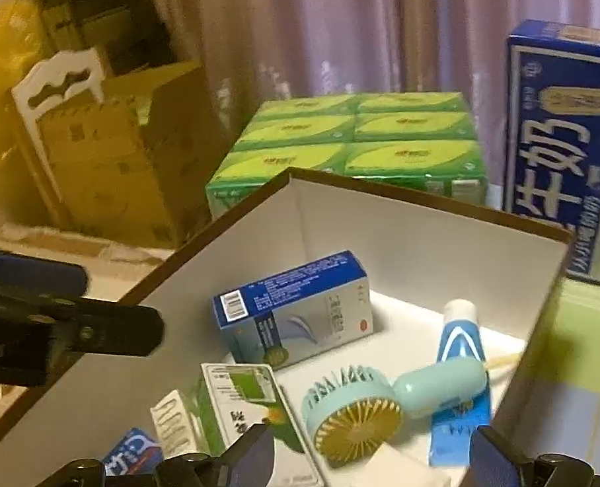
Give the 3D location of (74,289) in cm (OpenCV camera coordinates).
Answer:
(-11.6, 2.0, 23.4)

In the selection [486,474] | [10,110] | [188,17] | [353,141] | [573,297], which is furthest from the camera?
[188,17]

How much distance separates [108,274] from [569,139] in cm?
100.4

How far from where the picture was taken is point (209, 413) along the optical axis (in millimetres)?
316

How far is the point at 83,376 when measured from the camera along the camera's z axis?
30.1 centimetres

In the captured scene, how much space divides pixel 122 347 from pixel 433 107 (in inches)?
19.61

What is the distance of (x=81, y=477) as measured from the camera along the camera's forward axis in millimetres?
79

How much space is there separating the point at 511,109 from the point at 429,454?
0.911ft

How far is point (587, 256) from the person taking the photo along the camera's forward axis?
404 mm

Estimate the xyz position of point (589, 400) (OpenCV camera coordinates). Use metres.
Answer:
(0.219, 0.115, 0.316)

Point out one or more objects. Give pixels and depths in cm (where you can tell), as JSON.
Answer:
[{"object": "white carton", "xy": [176, 421], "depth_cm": 31.3}, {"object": "blue packet", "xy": [129, 451], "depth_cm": 31.9}, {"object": "green carton", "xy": [256, 415]}]

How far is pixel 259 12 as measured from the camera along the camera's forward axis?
5.008 ft

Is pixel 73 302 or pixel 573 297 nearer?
pixel 73 302

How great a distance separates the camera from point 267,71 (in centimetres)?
165.2

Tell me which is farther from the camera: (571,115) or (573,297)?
(573,297)

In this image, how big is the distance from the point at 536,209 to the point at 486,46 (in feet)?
3.39

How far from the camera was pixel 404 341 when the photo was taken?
40.3cm

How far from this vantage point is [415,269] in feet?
1.34
